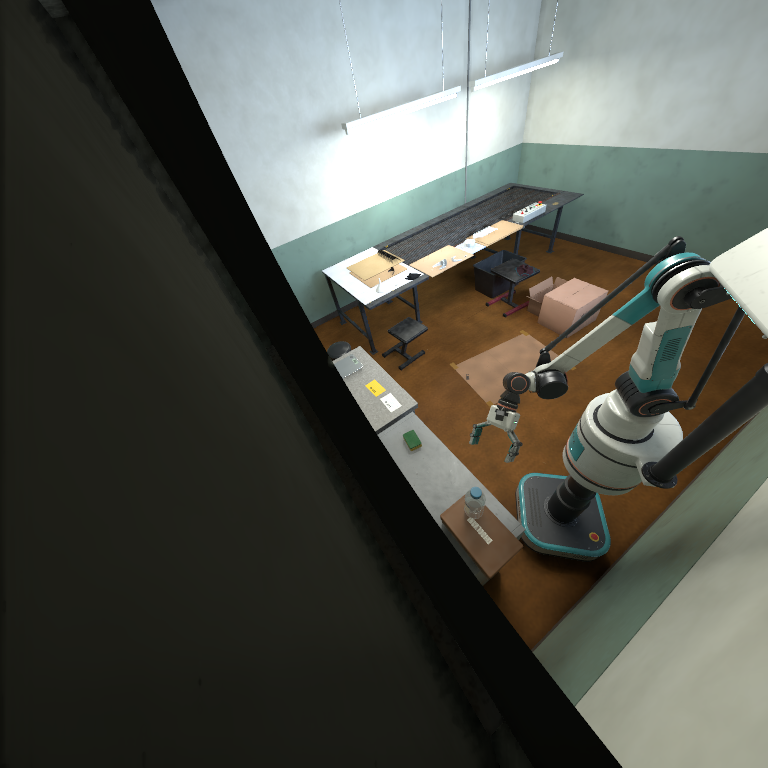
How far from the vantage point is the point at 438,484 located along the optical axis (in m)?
1.324

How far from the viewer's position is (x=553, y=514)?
1.737 m

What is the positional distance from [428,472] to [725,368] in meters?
2.909

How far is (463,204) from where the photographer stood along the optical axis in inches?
153.23

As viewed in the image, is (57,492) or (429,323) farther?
(429,323)

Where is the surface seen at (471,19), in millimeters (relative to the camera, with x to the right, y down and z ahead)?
(874, -3643, 2895)

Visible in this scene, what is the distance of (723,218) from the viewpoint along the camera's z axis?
112.48 inches

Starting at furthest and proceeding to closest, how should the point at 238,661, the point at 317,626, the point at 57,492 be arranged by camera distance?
the point at 317,626 > the point at 238,661 > the point at 57,492

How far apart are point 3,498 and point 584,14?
5.194 meters

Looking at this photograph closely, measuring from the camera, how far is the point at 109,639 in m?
0.099

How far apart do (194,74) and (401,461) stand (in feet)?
10.351

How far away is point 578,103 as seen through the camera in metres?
3.326

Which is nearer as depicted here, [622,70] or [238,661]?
[238,661]

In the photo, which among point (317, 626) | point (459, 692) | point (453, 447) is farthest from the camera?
point (453, 447)

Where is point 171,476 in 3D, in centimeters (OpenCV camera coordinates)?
(-13.7, 6.0, 18.7)

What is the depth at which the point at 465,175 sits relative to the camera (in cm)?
383.4

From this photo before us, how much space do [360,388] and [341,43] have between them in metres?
3.027

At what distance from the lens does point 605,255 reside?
12.475 feet

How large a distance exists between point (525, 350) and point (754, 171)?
2428mm

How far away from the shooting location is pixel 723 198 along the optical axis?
2.792 meters

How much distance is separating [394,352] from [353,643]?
3051mm

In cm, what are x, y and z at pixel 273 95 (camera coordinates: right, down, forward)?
(-93.1, -243.1, 244.1)

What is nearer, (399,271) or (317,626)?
(317,626)
